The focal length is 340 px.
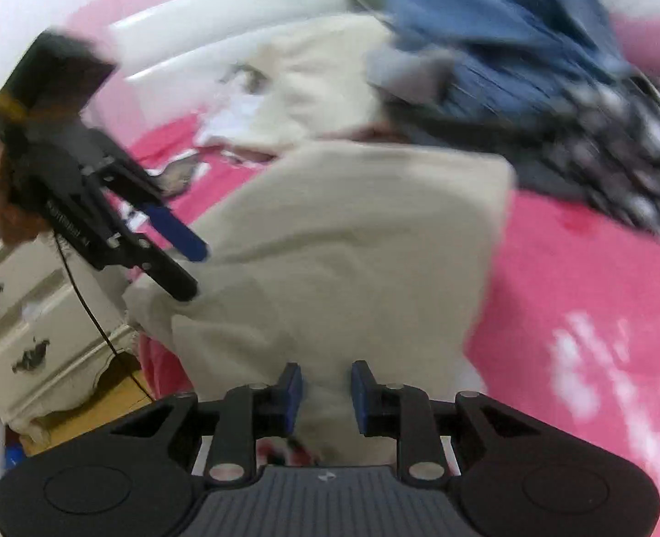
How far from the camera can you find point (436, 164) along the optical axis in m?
0.27

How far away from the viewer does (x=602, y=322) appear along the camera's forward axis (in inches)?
6.93

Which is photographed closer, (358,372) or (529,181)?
(358,372)

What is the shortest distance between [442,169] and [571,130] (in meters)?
0.17

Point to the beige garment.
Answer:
(353, 252)

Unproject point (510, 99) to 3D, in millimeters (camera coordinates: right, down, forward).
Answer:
(193, -185, 300)

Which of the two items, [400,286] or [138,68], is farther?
[138,68]

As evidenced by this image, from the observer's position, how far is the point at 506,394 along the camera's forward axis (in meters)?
0.16

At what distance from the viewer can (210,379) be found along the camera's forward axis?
0.471 ft

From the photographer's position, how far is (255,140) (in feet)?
1.56

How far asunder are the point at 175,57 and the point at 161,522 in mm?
1119

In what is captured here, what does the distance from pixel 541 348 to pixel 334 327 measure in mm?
127

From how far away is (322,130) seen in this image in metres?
0.42

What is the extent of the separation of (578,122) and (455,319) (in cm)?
27.5

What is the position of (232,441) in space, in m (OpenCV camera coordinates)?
(-0.021, 0.036, 0.063)

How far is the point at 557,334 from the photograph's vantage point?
0.590ft

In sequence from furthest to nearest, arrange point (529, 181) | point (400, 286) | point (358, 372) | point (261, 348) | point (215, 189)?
1. point (215, 189)
2. point (529, 181)
3. point (400, 286)
4. point (261, 348)
5. point (358, 372)

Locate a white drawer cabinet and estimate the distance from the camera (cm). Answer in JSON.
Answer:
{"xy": [32, 325], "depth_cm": 76.6}

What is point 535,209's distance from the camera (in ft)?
0.91
